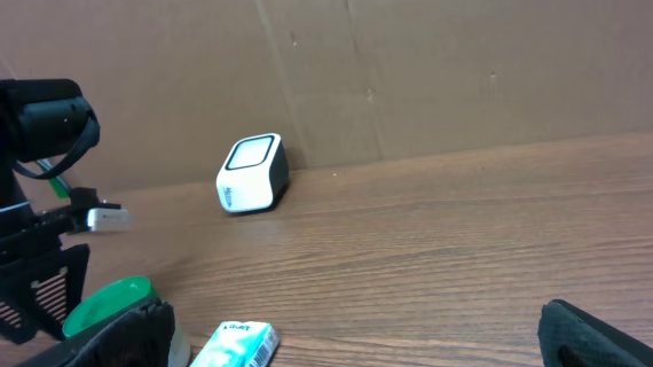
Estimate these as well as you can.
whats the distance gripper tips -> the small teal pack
It measures 25.0 cm.
